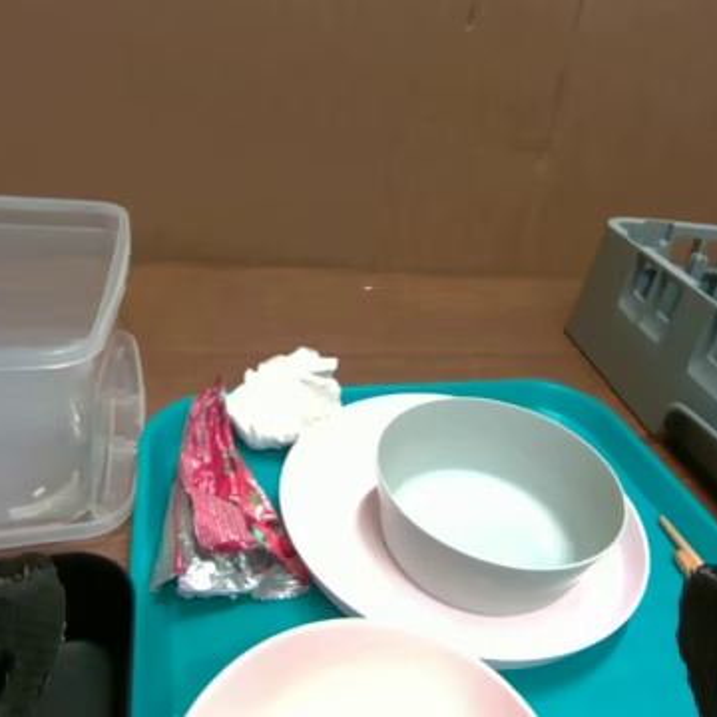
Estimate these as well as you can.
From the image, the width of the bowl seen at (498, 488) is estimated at eleven centimetres.
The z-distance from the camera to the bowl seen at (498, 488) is thirty-six centimetres.
